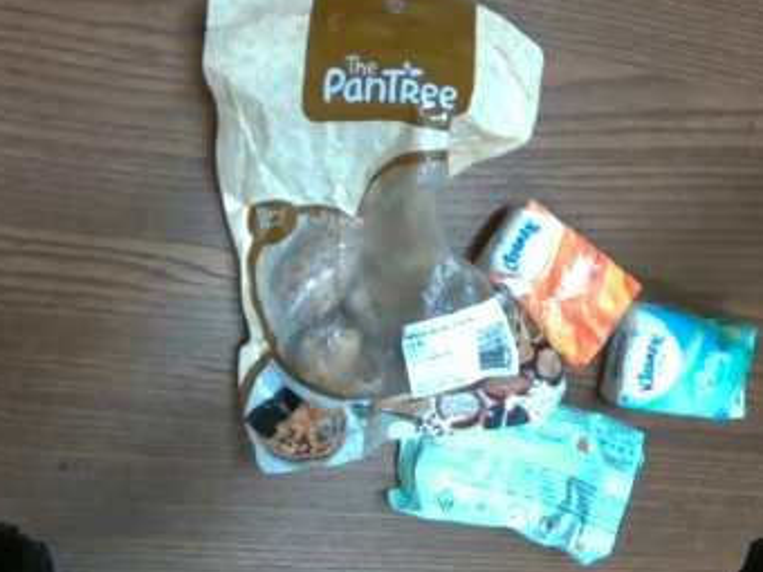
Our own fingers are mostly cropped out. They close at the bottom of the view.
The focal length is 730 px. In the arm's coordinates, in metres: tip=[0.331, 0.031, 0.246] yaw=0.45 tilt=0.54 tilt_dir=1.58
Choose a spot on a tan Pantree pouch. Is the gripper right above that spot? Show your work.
Tan Pantree pouch: at (373, 77)
Where the gripper would land: (248, 401)
Offset right in the image ≈ 0.042 m
Offset up in the image ≈ 0.131 m
Image right, in the arm's axes = (cos(yaw), sin(yaw)) = (cos(0.45), sin(0.45)) = (0.900, 0.435)
Image up, in the arm's axes = (-sin(yaw), cos(yaw)) = (-0.435, 0.900)
Move = offset right · image right + offset up · image up = 0.042 · (0.900, 0.435) + 0.131 · (-0.435, 0.900) = (-0.019, 0.136) m
New position = tip + move = (0.331, 0.031) + (-0.019, 0.136) = (0.312, 0.167) m
Distance to move = √((-0.019)² + 0.136²) = 0.137 m
Lined up (within 0.02 m)? 0.137 ≥ 0.02, so no
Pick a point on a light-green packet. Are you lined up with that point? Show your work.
Light-green packet: at (532, 478)
Where the gripper would land: (248, 401)
Offset right in the image ≈ 0.132 m
Offset up in the image ≈ -0.038 m
Image right, in the arm's axes = (cos(yaw), sin(yaw)) = (cos(0.45), sin(0.45)) = (0.900, 0.435)
Image up, in the arm's axes = (-sin(yaw), cos(yaw)) = (-0.435, 0.900)
Move = offset right · image right + offset up · image up = 0.132 · (0.900, 0.435) + (-0.038) · (-0.435, 0.900) = (0.135, 0.023) m
New position = tip + move = (0.331, 0.031) + (0.135, 0.023) = (0.466, 0.054) m
Distance to move = √(0.135² + 0.023²) = 0.137 m
Lined up (within 0.02 m)? 0.137 ≥ 0.02, so no
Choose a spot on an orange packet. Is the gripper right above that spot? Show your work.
Orange packet: at (573, 290)
Where the gripper would land: (248, 401)
Offset right in the image ≈ 0.152 m
Offset up in the image ≈ 0.052 m
Image right, in the arm's axes = (cos(yaw), sin(yaw)) = (cos(0.45), sin(0.45)) = (0.900, 0.435)
Image up, in the arm's axes = (-sin(yaw), cos(yaw)) = (-0.435, 0.900)
Move = offset right · image right + offset up · image up = 0.152 · (0.900, 0.435) + 0.052 · (-0.435, 0.900) = (0.114, 0.113) m
New position = tip + move = (0.331, 0.031) + (0.114, 0.113) = (0.445, 0.144) m
Distance to move = √(0.114² + 0.113²) = 0.161 m
Lined up (within 0.02 m)? 0.161 ≥ 0.02, so no
